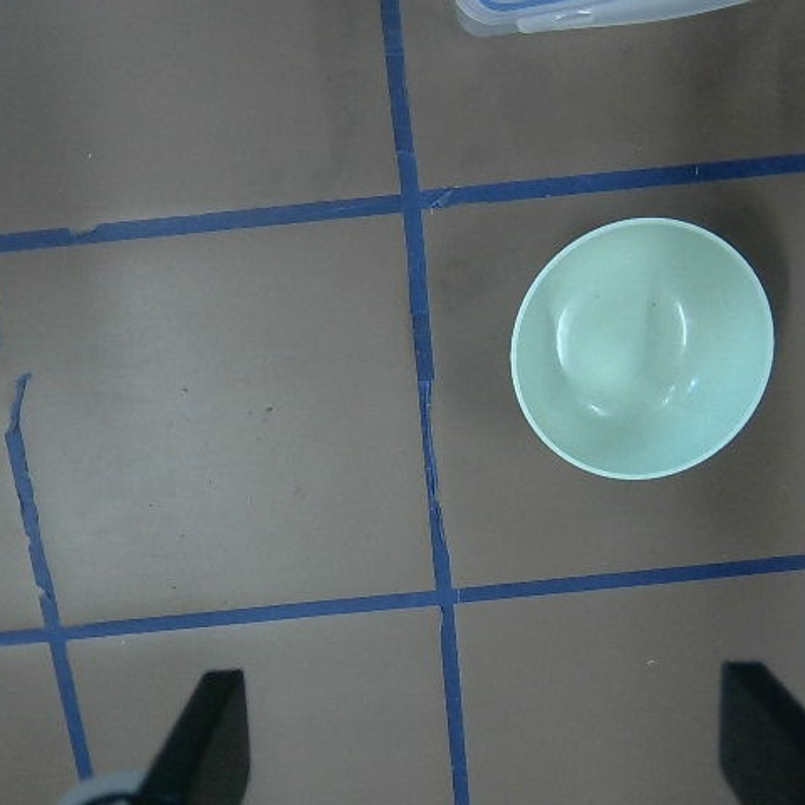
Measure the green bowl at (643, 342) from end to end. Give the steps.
Actual size ≈ 13.6 cm
Edges: (641, 218), (641, 478)
Apparent size = 478 - 218 = 260 px
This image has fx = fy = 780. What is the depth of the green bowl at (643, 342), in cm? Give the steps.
Distance = focal length × actual size / apparent size = 780 × 13.6 / 260 = 40.8 cm
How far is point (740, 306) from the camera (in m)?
0.41
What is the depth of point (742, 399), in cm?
41.4
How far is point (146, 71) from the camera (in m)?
0.42
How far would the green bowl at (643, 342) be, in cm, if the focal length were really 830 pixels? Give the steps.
Distance = focal length × actual size / apparent size = 830 × 13.6 / 260 = 43.4 cm
